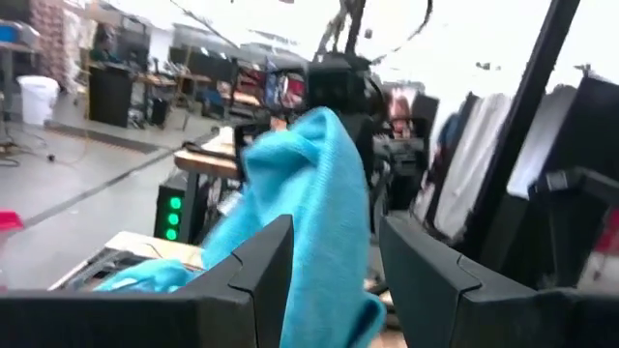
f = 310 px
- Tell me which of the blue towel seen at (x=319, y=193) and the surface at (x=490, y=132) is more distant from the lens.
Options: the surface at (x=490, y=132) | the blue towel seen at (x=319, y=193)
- the surface at (x=490, y=132)
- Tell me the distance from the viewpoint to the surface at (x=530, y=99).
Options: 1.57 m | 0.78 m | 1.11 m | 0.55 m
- 0.55 m
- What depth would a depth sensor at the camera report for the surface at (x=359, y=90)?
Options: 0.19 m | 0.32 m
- 0.32 m
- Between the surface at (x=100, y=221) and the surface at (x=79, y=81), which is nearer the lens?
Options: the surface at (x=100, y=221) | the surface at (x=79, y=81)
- the surface at (x=100, y=221)
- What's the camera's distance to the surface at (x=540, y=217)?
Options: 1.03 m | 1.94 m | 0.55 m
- 1.94 m
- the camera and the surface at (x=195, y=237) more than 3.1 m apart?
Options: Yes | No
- No
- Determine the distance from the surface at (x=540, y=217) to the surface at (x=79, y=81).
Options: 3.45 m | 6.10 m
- 6.10 m
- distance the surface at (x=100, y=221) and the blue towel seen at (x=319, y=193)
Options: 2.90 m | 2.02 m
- 2.90 m
